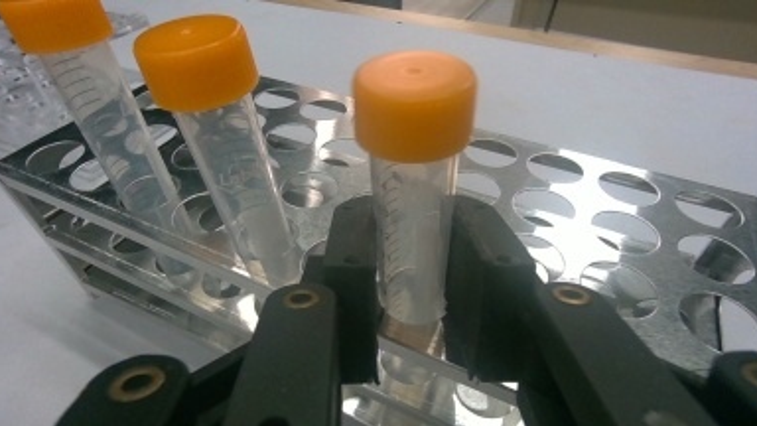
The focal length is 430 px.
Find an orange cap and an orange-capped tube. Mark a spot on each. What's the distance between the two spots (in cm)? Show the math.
Orange cap: at (194, 54), depth ≈ 7.5 cm
Orange-capped tube: at (412, 85), depth ≈ 5.8 cm
Offset across the image ≈ 3.9 cm
Depth offset = 7.5 − 5.8 = 1.7 cm
Straight-line distance = √(offset across the image² + depth offset²) = √(3.9² + 1.7²) = 4.3 cm
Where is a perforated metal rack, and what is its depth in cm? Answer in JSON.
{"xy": [661, 239], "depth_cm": 11.8}
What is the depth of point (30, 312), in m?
0.191
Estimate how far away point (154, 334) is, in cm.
18.3
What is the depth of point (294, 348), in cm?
6.2
